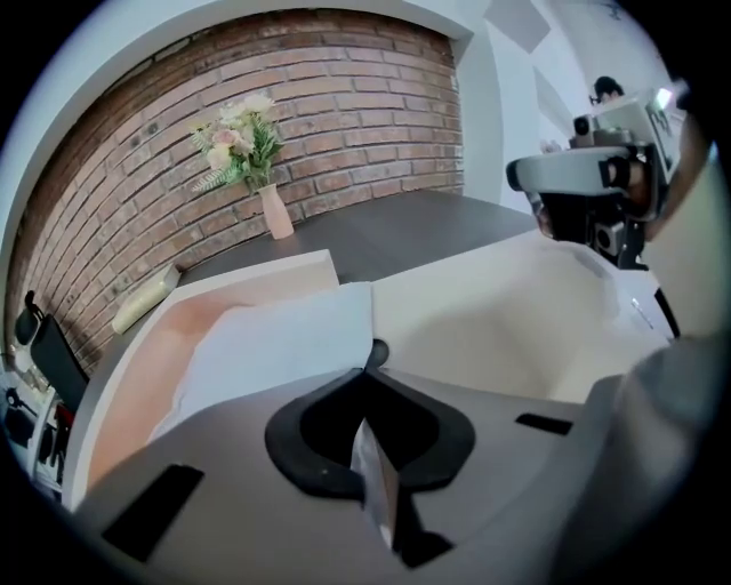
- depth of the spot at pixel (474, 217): 33.1 centimeters
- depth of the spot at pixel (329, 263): 17.6 centimeters
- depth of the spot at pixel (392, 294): 17.1 centimeters
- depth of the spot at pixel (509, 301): 12.6 centimeters
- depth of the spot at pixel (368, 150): 46.9 centimeters
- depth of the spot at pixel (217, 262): 38.8 centimeters
